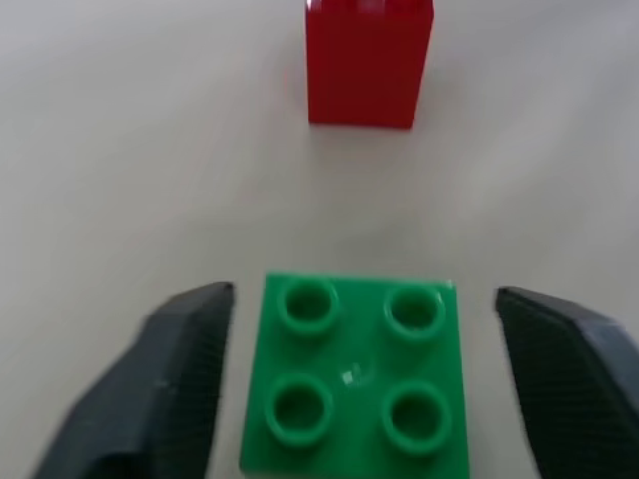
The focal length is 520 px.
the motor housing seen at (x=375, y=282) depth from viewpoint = Not found.
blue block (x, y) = Not in view.
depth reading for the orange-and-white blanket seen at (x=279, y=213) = Not found.
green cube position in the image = (x=356, y=387)
